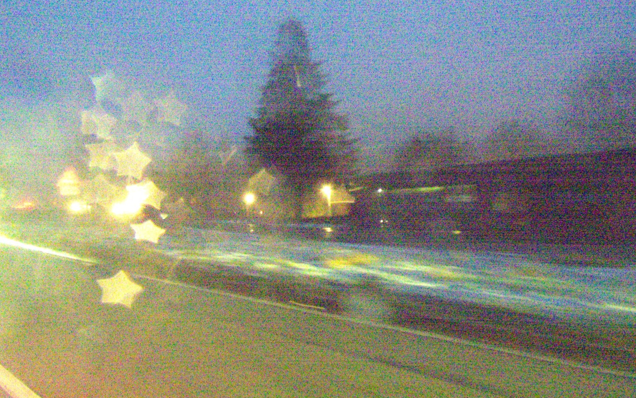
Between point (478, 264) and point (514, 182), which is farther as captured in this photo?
point (514, 182)

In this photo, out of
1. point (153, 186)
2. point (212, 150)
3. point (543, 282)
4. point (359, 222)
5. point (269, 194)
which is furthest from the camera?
point (153, 186)

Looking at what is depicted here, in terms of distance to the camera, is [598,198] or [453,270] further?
[598,198]

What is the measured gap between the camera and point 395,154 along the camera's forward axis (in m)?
74.4

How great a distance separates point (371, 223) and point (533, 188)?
42.6 ft

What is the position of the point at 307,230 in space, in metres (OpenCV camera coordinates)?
(-0.82, 2.30, 31.46)

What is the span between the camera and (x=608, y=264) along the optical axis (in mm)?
10561

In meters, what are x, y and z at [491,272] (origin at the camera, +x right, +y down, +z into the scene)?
(4.17, 1.72, 10.20)

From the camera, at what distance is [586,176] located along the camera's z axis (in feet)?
81.4

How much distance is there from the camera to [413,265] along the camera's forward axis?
35.8 feet

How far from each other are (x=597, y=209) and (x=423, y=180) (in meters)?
10.6

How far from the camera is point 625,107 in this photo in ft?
96.0

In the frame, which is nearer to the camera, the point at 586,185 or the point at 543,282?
the point at 543,282

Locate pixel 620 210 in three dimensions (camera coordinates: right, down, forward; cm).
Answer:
(1509, 58, 2142)

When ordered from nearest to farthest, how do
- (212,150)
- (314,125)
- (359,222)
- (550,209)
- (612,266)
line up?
(612,266) < (550,209) < (359,222) < (314,125) < (212,150)

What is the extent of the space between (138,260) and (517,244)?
14711 millimetres

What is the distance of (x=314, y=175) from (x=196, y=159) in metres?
20.1

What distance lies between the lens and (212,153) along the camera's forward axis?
184 feet

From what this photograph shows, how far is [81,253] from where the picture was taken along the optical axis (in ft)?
40.2

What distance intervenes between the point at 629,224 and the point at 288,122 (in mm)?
30030

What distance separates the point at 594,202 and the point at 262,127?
27.5 metres

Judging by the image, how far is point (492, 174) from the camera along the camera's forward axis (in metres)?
26.7

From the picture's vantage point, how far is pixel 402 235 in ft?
79.1
